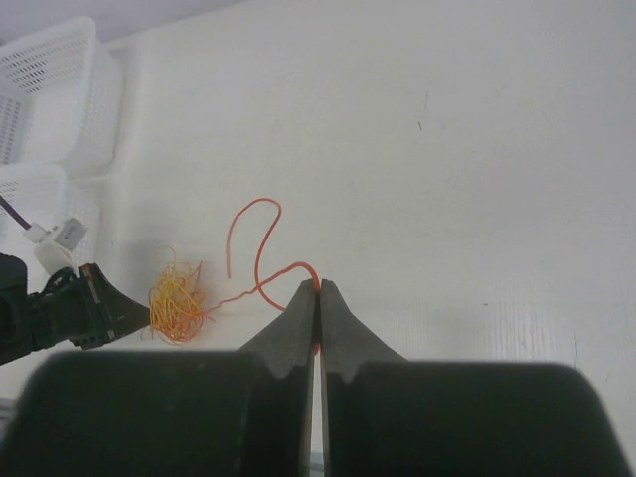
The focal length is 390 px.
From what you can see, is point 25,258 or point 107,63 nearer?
point 107,63

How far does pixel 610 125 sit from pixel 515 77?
4.85 inches

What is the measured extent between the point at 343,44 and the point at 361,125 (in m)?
0.15

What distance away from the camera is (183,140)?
651 millimetres

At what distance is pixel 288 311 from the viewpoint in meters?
0.10

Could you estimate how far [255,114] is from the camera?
61.1 centimetres

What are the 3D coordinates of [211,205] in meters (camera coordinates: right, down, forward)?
(-0.167, -0.060, 0.600)

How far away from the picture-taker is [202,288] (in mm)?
571

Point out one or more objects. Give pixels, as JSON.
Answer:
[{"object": "red cable", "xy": [289, 267]}]

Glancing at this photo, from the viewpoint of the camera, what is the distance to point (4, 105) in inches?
31.50

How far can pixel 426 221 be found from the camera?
1.575 ft

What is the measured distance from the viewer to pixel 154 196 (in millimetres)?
644

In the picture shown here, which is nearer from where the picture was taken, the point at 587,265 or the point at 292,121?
the point at 587,265

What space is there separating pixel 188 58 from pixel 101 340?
1.666 ft

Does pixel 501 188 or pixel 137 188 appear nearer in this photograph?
pixel 501 188

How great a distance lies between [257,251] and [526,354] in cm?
35.6

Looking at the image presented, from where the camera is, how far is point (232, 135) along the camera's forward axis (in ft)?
2.02

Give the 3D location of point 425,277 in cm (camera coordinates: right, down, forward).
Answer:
(12.8, 4.1, 46.5)
